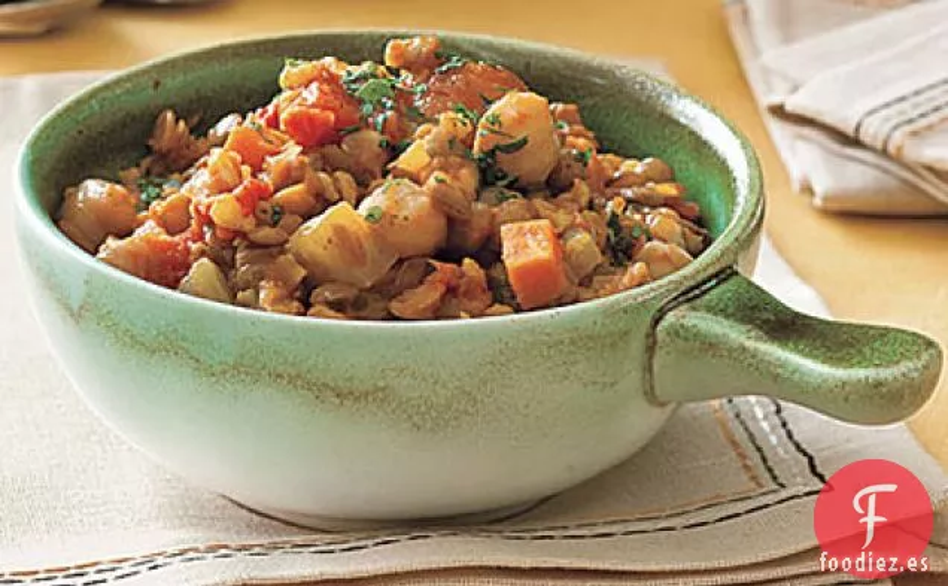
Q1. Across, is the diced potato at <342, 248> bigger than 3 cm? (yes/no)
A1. no

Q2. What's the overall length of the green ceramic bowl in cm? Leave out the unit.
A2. 17.3

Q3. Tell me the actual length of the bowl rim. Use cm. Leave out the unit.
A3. 14.8

